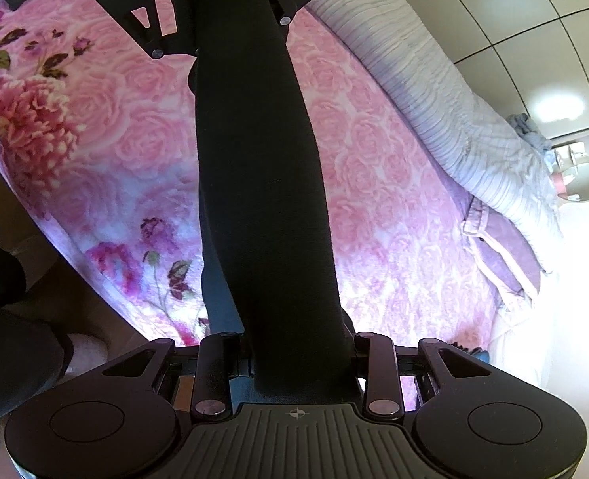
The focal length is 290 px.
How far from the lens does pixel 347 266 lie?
1.929ft

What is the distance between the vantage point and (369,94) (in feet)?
2.48

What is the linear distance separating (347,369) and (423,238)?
75.0 centimetres

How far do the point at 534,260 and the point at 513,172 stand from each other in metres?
0.32

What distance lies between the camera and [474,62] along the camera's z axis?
1.60m

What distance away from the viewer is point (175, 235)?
0.40 metres

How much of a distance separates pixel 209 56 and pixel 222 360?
0.11 m

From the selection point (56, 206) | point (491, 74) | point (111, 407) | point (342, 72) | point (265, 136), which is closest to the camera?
point (111, 407)

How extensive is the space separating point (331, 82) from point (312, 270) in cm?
71.5

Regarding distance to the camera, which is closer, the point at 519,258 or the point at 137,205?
the point at 137,205

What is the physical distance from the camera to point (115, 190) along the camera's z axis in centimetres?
36.2

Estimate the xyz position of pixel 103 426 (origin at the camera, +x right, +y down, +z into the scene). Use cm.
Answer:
(-4.0, 3.8, 4.3)

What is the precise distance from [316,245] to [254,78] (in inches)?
2.56

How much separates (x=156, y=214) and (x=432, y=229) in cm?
72.4

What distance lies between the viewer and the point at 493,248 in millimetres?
840

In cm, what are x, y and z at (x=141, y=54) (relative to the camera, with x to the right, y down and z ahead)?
(-27.2, -33.8, 40.3)

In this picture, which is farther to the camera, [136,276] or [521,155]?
[521,155]

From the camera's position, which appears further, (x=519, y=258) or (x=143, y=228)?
(x=519, y=258)

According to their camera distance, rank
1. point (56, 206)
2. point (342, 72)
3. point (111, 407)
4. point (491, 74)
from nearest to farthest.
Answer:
point (111, 407), point (56, 206), point (342, 72), point (491, 74)

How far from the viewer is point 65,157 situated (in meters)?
0.32

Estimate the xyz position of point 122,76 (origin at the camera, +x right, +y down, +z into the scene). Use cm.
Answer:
(-28.6, -27.8, 38.1)

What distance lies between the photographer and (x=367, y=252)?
0.62m

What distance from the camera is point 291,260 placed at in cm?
9.5
